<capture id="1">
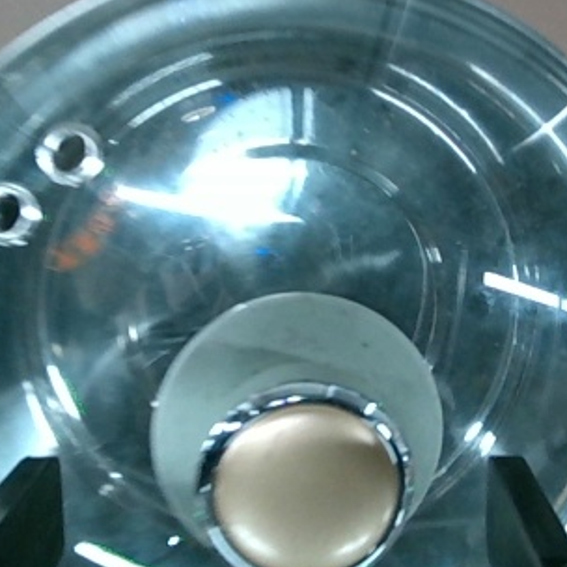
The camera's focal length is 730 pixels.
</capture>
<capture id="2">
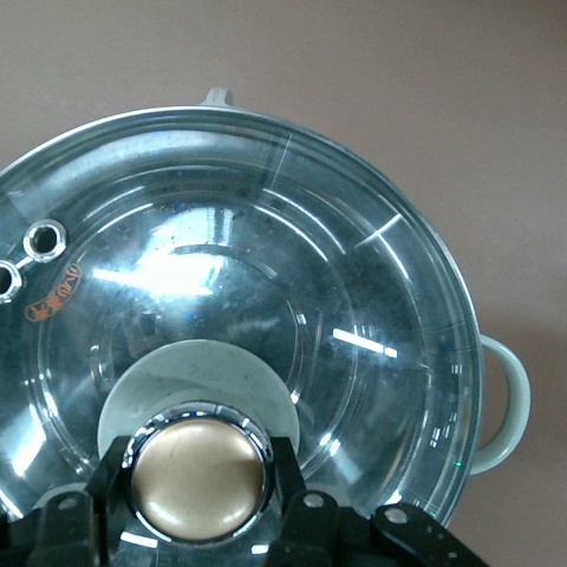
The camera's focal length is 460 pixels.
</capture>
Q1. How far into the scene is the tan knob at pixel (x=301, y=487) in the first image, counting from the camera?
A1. Around 14.9 cm.

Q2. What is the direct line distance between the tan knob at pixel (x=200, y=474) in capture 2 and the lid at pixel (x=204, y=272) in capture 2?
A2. Looks like 10.3 cm.

